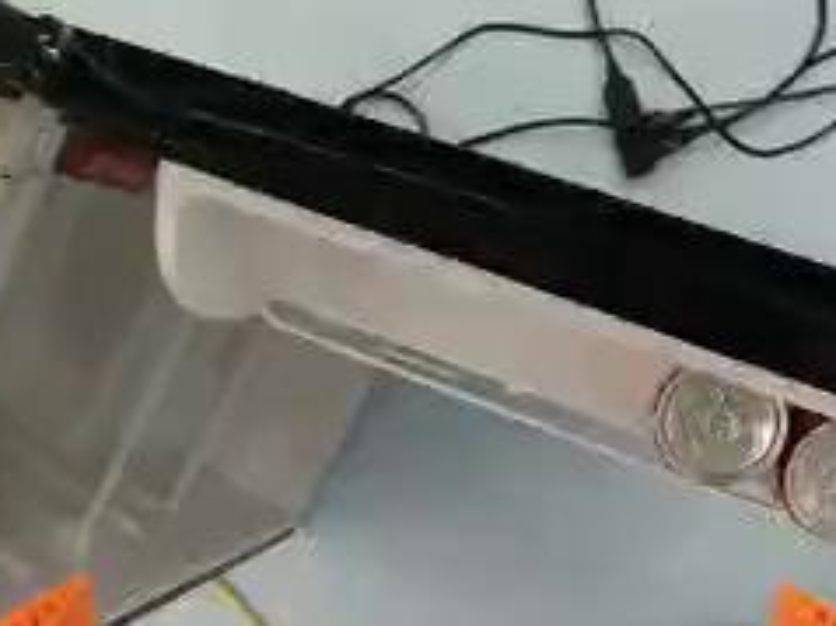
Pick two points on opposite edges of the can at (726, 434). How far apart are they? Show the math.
Real size ≈ 5.1 cm
Edge pixels: (657, 411), (773, 450)
Size in the image = √((773 − 657)² + (450 − 411)²) = 122 px
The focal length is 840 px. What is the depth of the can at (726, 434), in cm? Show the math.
Depth = focal length × real size / size in the image = 840 × 5.1 / 122 = 35.1 cm
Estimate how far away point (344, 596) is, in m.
1.196
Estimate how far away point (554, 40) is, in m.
1.071
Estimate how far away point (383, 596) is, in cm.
118.2
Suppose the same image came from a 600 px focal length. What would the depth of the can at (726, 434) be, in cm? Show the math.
Depth = focal length × real size / size in the image = 600 × 5.1 / 122 = 25.1 cm
